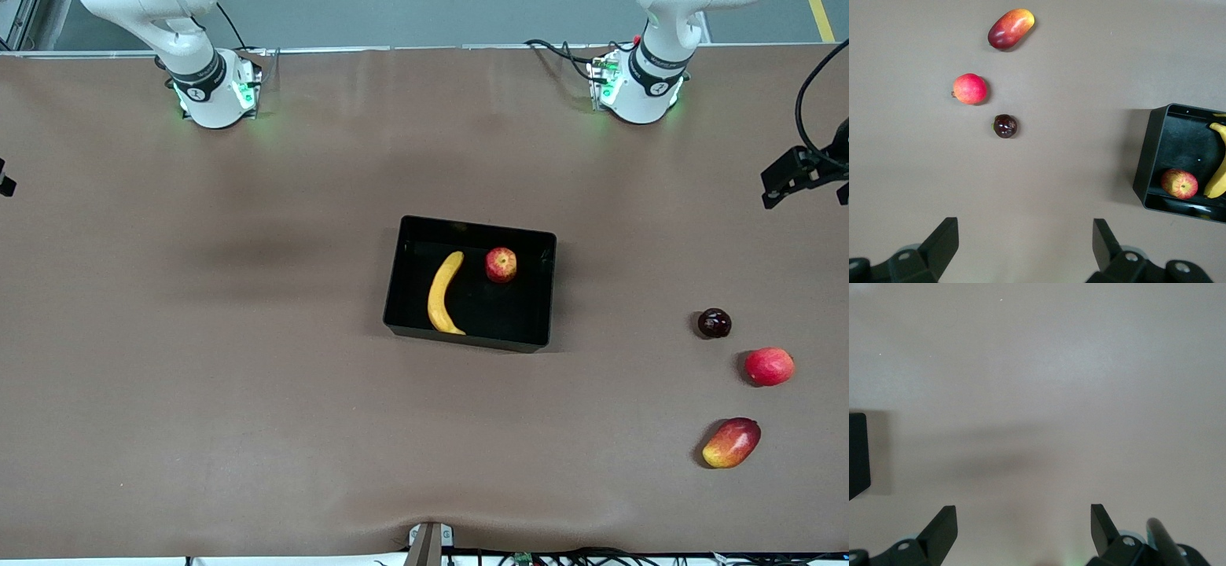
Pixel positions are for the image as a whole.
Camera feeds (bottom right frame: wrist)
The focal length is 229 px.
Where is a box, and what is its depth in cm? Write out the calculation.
Location: (858, 454)
Edges: (860, 412), (860, 494)
Apparent size = 494 - 412 = 82 px
Actual size ≈ 22.5 cm
Depth = focal length * actual size / apparent size = 229 * 22.5 / 82 = 62.8 cm
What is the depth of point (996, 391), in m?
0.625
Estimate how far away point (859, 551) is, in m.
0.098
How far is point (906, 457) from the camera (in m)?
0.664
